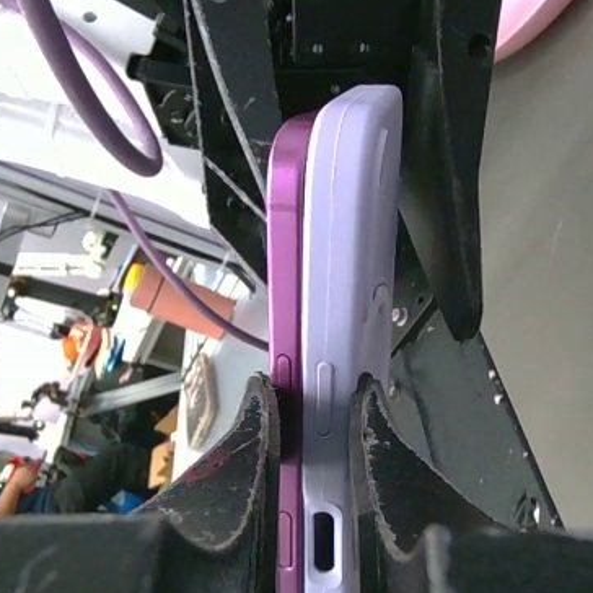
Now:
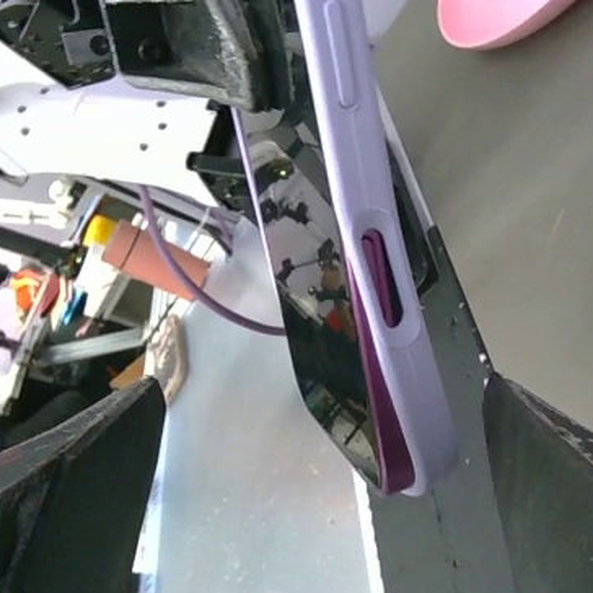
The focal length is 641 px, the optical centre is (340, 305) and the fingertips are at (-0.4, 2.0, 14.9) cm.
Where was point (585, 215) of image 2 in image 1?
[584, 222]
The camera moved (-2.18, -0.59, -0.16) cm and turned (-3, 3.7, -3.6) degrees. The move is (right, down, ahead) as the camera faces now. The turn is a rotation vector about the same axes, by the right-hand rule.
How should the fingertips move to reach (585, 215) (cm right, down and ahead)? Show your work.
Same point in image 1: (584, 222)
Lens distortion: small
With the camera's turn undone = (584, 222) rotated by (3, -3.7, 3.6) degrees = (545, 204)
Shift in x = 545 - 585 = -40 px
Pixels from centre = 545 - 340 = 205 px
Depth = (focal length · move right - pixels from centre · move ahead) / shift = (641 · (-2.18) - 205 · (-0.16)) / (-40) = (-1397.38 - (-32.8)) / (-40) = -1364.58 / (-40) = 34.1 cm
Right of the camera = (x - centre x) · depth / focal length = (585 - 340) · 34.1 / 641 = 13.0 cm
Down from the camera = (y - centre y) · depth / focal length = (215 - 305) · 34.1 / 641 = -4.8 cm
From the fingertips = (right, down, depth) - fingertips = (13.0, -4.8, 34.1) - (-0.4, 2.0, 14.9) = (13.4, -6.8, 19.2) cm
Between the fingers? no
